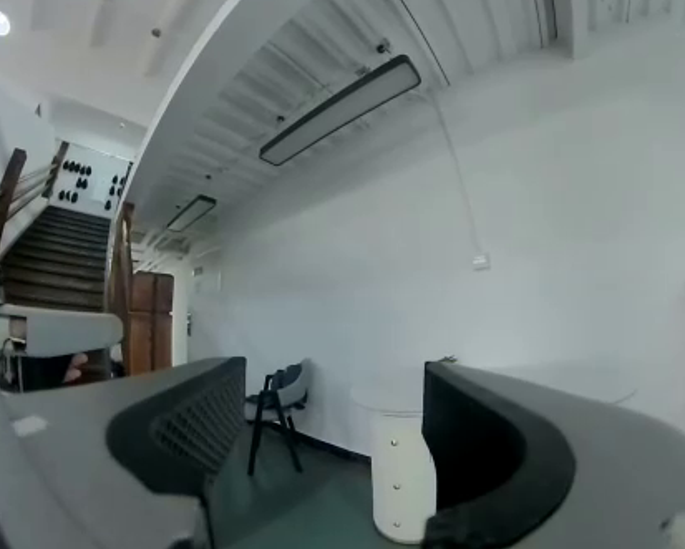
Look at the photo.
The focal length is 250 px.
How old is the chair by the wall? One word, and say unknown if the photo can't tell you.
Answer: Unknown
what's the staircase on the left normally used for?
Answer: walking between floors
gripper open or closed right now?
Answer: open
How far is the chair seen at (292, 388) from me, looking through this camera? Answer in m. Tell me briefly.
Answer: 1.62 m, roughly.
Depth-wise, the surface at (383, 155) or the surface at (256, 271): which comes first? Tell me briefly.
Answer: the surface at (383, 155)
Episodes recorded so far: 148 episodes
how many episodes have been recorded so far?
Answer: 148 episodes
